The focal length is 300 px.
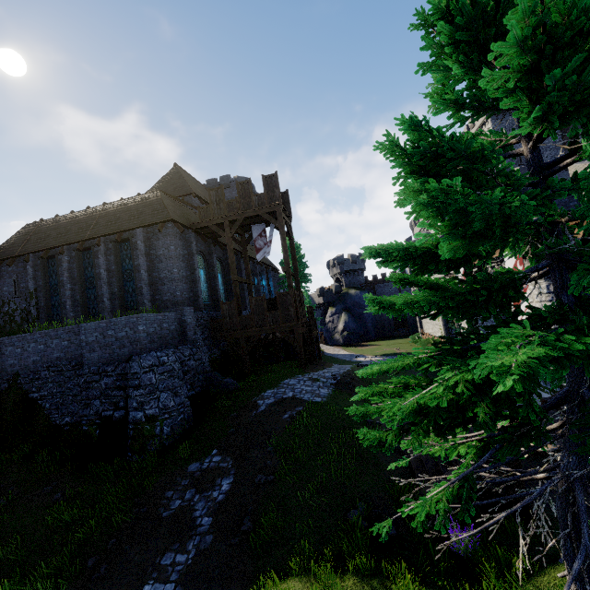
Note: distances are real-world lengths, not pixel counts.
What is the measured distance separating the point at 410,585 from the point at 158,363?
11965 millimetres

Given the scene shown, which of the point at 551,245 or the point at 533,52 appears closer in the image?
the point at 533,52

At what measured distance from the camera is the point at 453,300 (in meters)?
3.76

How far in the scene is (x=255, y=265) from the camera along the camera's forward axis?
113ft

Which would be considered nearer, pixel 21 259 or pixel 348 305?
pixel 21 259

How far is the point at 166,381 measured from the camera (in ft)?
44.1

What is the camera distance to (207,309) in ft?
73.4

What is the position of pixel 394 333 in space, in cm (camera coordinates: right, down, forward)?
(1853, 715, 5516)

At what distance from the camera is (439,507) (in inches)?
138

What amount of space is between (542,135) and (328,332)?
178ft

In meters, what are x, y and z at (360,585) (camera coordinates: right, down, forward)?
(1.31, 5.78, 5.87)

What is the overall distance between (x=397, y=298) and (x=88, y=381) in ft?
51.7

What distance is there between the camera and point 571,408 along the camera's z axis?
11.8ft

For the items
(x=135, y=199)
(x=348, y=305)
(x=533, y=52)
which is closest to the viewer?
(x=533, y=52)

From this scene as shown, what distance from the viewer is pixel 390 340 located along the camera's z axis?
1935 inches

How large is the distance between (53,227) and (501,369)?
2853cm

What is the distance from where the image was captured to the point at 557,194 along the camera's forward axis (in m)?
2.72

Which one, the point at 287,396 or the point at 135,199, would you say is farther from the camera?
the point at 135,199

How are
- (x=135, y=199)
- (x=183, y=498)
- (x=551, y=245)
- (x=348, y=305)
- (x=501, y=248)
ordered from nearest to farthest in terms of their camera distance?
(x=551, y=245)
(x=501, y=248)
(x=183, y=498)
(x=135, y=199)
(x=348, y=305)

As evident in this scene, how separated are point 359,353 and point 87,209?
35.0m

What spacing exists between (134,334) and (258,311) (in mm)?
7758

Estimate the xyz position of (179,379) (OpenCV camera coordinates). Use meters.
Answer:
(-5.52, 4.02, 14.06)

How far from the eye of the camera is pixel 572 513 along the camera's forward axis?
3.67 meters
